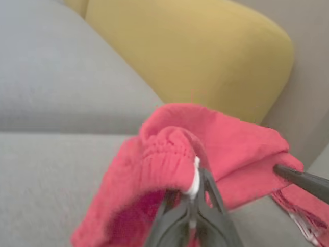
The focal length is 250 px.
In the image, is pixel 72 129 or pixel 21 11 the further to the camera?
pixel 21 11

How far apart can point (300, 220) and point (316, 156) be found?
0.663 m

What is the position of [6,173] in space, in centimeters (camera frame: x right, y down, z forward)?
(-18.1, 5.8, 29.7)

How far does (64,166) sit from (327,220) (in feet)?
1.474

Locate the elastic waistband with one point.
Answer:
(170, 156)

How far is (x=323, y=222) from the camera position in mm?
383

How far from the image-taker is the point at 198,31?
77.5cm

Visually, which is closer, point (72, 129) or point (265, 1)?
point (72, 129)

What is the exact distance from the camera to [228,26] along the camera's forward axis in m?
0.706

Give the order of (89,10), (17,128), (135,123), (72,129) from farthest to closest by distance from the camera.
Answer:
(89,10) → (135,123) → (72,129) → (17,128)

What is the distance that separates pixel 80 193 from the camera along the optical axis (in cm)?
30.5

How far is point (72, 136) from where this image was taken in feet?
1.365

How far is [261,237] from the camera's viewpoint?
0.345 metres

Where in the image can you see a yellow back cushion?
(191, 41)

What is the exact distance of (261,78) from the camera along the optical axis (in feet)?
2.406

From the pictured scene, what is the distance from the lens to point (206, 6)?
796 mm

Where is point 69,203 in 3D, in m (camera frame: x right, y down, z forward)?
(-0.108, 0.091, 0.285)

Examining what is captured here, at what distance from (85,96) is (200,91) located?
31.9 centimetres

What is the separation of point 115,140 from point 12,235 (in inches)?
9.24
